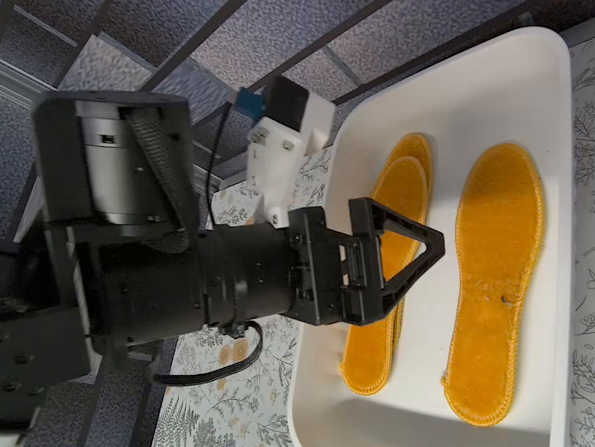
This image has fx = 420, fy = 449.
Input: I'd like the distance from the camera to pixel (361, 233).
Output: 244 mm
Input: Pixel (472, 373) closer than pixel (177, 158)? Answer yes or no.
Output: no
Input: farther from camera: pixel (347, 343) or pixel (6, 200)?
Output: pixel (6, 200)
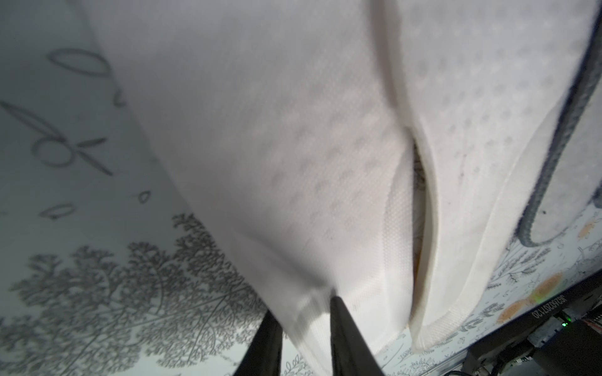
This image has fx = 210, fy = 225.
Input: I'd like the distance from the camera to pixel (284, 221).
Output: 71 mm
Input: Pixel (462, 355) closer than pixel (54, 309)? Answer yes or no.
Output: no
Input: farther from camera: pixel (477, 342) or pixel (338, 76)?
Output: pixel (477, 342)
